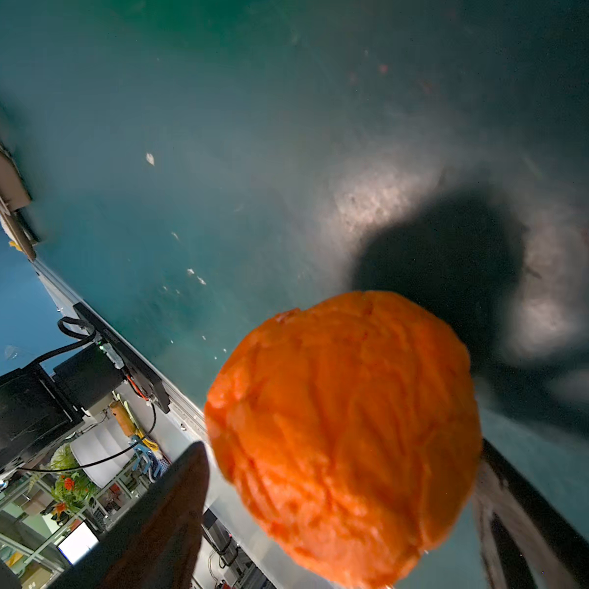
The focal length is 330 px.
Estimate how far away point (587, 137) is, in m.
0.06
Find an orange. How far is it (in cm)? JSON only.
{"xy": [344, 424], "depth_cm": 7.0}
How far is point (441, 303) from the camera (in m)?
0.10
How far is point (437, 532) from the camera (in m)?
0.07
